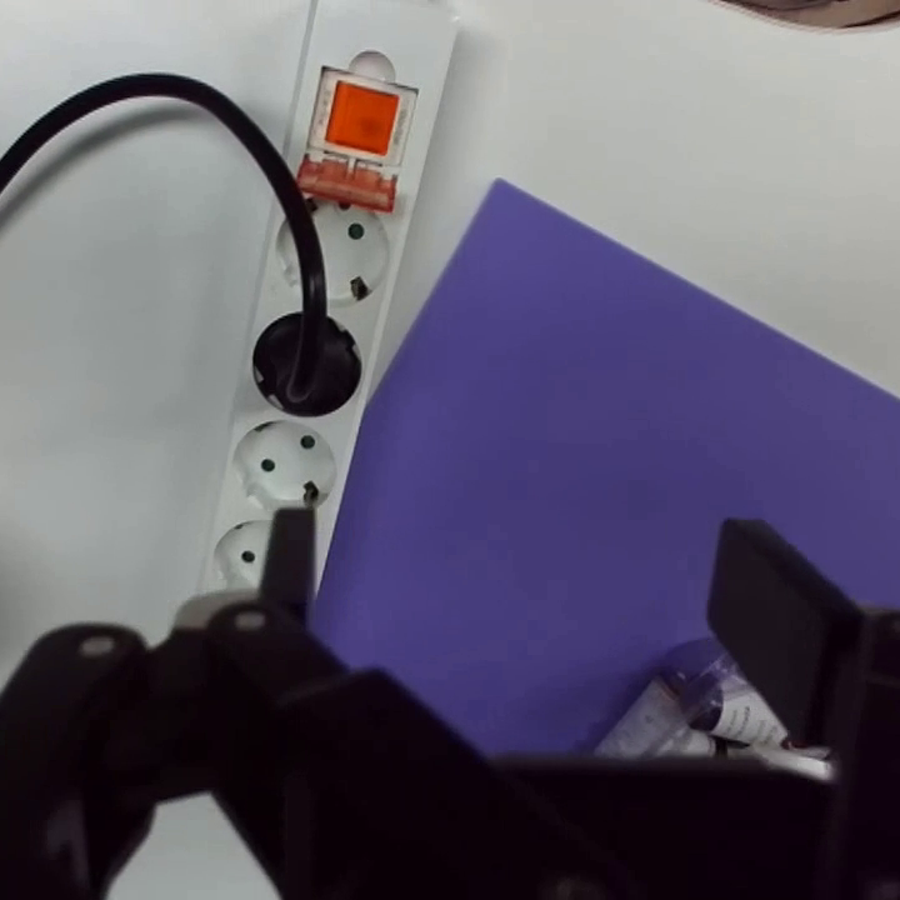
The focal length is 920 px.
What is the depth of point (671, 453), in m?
0.388
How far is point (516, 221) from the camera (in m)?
0.356
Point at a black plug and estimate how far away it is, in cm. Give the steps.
Position in the image: (339, 376)
Endpoints: (252, 357), (362, 376)
Apparent size = √((362 − 252)² + (376 − 357)²) = 112 px
Actual size ≈ 4.2 cm
Depth = focal length × actual size / apparent size = 920 × 4.2 / 112 = 34.5 cm
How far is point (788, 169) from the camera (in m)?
0.350
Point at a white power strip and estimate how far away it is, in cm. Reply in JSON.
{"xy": [283, 466], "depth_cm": 36.6}
